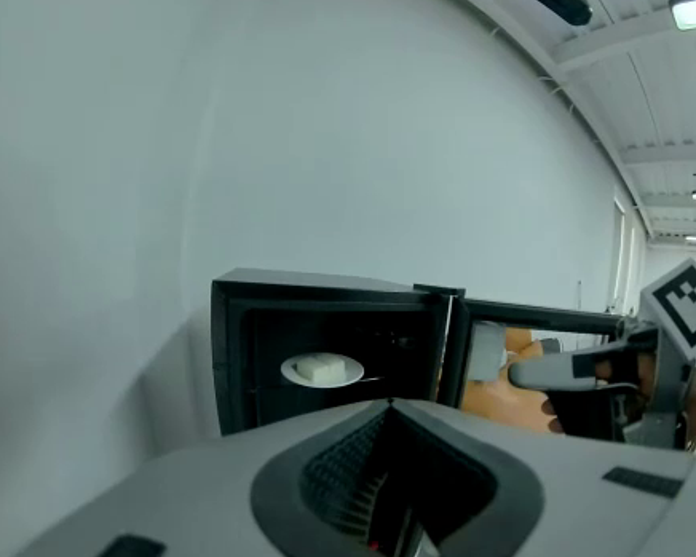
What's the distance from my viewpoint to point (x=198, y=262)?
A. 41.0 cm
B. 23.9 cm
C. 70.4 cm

C

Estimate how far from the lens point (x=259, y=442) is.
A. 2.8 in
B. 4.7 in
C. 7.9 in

A

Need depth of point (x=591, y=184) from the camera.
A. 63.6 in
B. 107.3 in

A

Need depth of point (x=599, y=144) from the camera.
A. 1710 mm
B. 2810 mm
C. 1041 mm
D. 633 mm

A

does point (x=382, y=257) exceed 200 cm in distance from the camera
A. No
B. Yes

A

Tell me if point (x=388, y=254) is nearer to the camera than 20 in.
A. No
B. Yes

A

